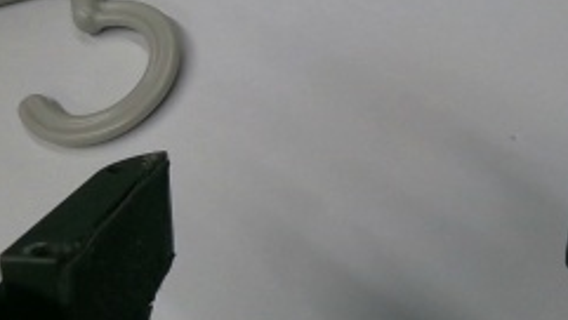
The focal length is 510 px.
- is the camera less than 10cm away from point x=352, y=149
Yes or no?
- No.
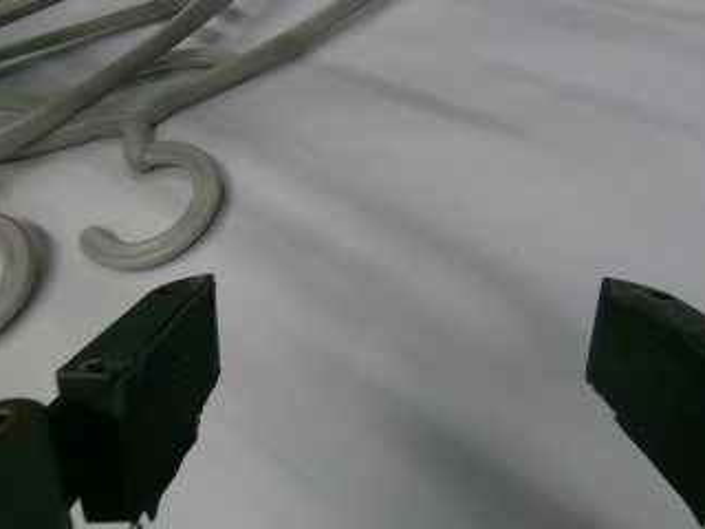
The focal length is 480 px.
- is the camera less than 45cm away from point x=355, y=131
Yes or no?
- Yes.
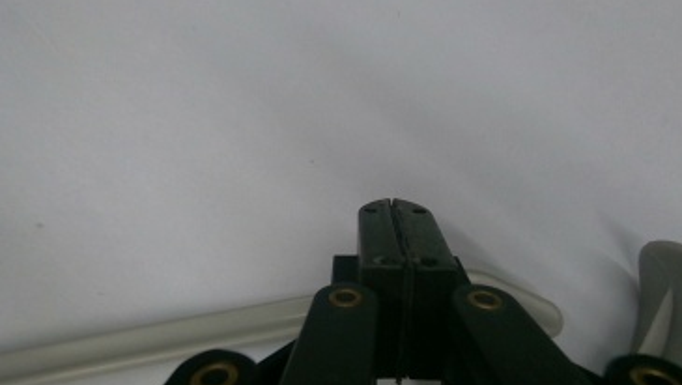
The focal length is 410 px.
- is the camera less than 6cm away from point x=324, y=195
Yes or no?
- No.
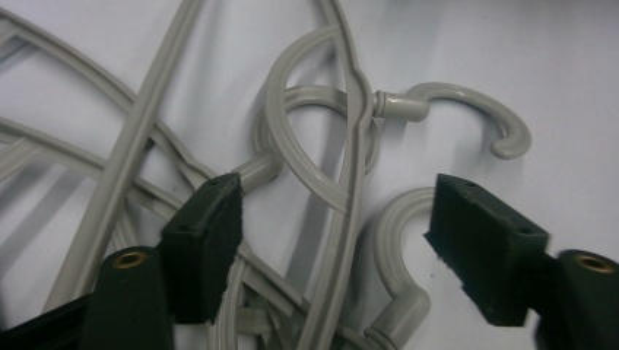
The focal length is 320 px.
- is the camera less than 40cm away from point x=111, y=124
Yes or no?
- Yes.
